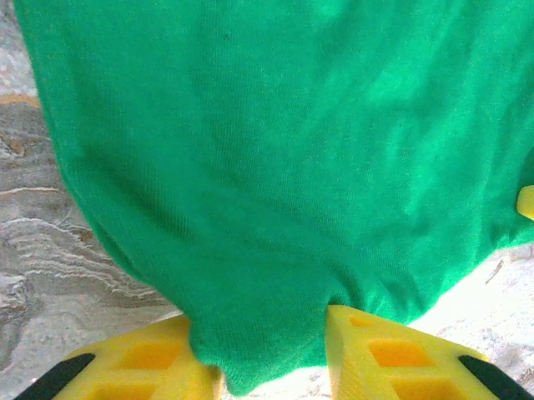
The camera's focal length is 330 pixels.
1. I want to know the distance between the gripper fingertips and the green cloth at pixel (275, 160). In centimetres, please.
5 cm
